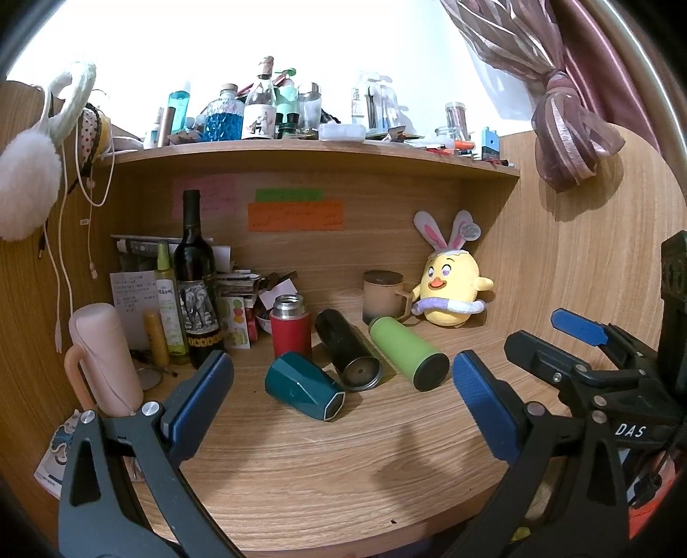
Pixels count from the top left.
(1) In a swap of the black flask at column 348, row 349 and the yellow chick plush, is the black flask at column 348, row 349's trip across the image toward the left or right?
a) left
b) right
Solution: b
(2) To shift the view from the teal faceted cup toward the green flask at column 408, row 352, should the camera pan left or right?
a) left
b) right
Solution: b
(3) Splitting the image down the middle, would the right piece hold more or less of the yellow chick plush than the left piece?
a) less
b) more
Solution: b
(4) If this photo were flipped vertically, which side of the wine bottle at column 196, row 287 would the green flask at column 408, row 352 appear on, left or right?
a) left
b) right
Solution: b
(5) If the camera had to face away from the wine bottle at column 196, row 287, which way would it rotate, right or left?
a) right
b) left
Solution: a
